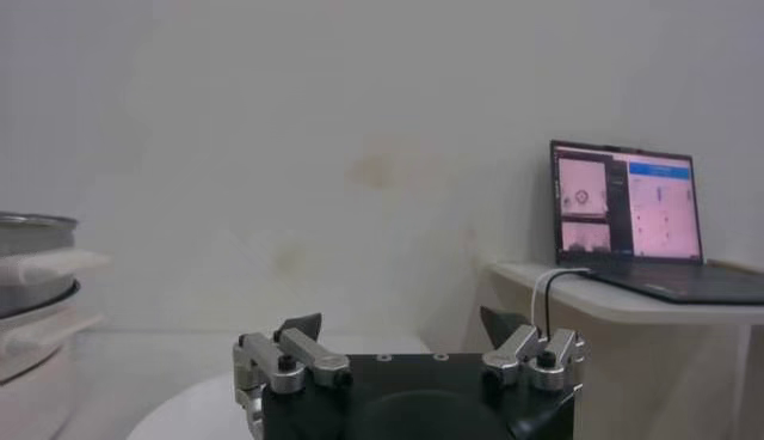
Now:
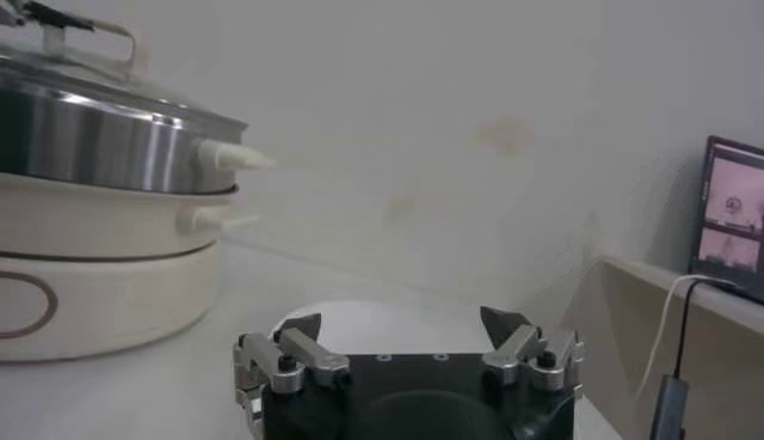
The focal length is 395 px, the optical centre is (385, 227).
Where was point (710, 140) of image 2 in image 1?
[552, 144]
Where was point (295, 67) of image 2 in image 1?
[151, 142]
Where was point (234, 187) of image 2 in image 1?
[74, 287]
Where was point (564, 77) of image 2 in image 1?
[415, 109]
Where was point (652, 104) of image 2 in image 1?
[498, 121]
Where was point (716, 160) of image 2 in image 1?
[561, 161]
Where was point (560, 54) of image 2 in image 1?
[407, 90]
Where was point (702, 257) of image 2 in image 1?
[566, 248]
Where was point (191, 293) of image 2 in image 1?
[25, 420]
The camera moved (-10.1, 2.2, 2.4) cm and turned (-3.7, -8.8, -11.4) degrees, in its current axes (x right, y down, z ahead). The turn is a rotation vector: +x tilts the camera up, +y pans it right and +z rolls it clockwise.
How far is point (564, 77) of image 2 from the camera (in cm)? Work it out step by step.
Same point in image 1: (415, 109)
Lens distortion: small
With the camera's turn undone = (415, 109) rotated by (3.7, 8.8, 11.4) degrees = (505, 92)
Parallax in x = 505 - 564 = -59 px
Pixels from centre = 505 - 385 = 120 px
Depth = (focal length · move right - pixels from centre · move ahead) / parallax = (395 · (-10.1) - 120 · 2.4) / (-59) = (-3989.5 - 288) / (-59) = -4277.5 / (-59) = 72.5 cm
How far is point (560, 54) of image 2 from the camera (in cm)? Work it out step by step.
Same point in image 1: (407, 90)
Lens distortion: small
With the camera's turn undone = (407, 90) rotated by (3.7, 8.8, 11.4) degrees = (501, 70)
Parallax in x = 501 - 560 = -59 px
Pixels from centre = 501 - 385 = 116 px
Depth = (focal length · move right - pixels from centre · move ahead) / parallax = (395 · (-10.1) - 116 · 2.4) / (-59) = (-3989.5 - 278.4) / (-59) = -4267.9 / (-59) = 72.3 cm
